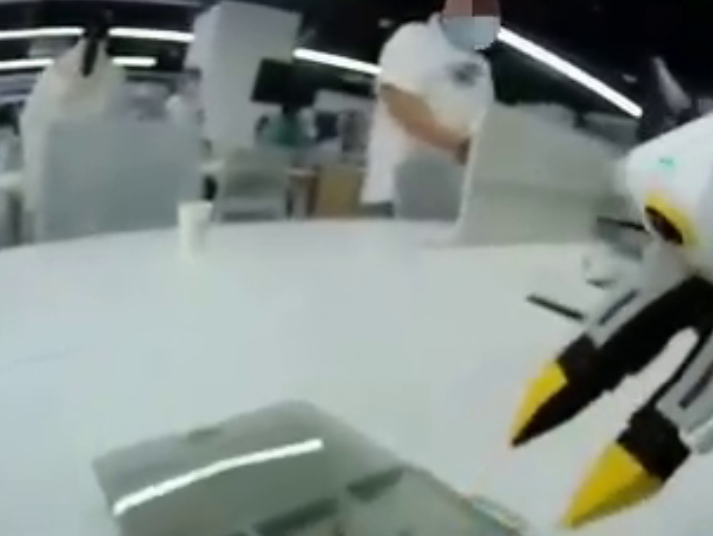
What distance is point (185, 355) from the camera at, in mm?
~493 millimetres
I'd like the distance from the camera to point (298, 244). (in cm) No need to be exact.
~104 centimetres
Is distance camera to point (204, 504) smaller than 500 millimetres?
Yes
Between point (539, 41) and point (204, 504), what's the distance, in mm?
~5151 millimetres
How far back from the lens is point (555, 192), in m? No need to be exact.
~1.40 metres
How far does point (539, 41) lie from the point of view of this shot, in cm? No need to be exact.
~444 centimetres
